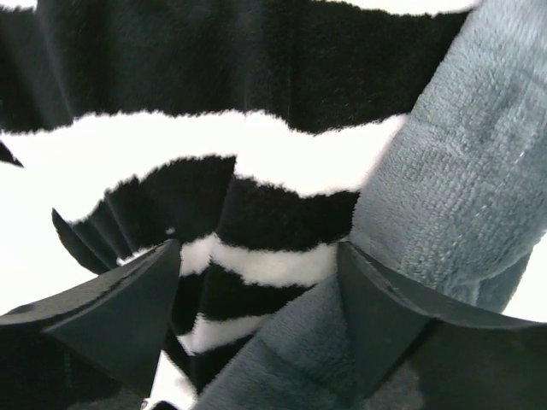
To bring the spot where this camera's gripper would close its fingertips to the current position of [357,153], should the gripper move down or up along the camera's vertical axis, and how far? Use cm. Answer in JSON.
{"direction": "up", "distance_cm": 3.9}

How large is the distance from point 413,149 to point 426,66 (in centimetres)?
3.4

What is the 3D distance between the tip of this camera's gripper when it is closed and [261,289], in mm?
20

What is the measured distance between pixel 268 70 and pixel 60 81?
0.344ft

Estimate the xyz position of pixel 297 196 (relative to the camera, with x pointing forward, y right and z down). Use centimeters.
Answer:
(13.8, 1.0, -0.5)

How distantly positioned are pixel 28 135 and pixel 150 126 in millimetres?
80

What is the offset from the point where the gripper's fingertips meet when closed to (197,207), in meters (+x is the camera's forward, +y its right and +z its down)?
(0.007, -0.029, -0.018)

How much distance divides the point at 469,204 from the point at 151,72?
141 millimetres

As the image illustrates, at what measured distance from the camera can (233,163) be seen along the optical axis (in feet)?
0.495

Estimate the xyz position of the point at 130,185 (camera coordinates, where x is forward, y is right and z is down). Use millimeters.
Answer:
(160, -68, -11)

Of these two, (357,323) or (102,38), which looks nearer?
(357,323)

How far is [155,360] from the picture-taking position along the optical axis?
4.50 inches

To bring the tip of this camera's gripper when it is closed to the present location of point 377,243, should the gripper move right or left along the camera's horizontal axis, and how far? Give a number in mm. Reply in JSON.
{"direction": "right", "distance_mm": 46}

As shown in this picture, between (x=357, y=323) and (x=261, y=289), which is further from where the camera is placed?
(x=261, y=289)

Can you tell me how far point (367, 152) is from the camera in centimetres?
13.4

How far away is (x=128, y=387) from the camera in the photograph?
9.3 cm

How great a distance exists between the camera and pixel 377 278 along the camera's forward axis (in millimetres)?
97

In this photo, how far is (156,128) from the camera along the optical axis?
153mm

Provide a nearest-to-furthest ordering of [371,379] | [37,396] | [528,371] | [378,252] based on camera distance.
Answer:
[528,371]
[37,396]
[371,379]
[378,252]

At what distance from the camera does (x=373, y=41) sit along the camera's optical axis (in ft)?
0.420

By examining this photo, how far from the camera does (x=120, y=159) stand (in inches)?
6.31

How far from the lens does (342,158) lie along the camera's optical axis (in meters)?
0.134

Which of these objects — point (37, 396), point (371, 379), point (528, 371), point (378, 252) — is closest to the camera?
point (528, 371)

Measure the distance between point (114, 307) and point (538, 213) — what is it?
136mm

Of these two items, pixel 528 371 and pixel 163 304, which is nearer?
pixel 528 371

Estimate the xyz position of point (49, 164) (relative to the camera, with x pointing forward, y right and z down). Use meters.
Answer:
(0.177, -0.118, -0.024)
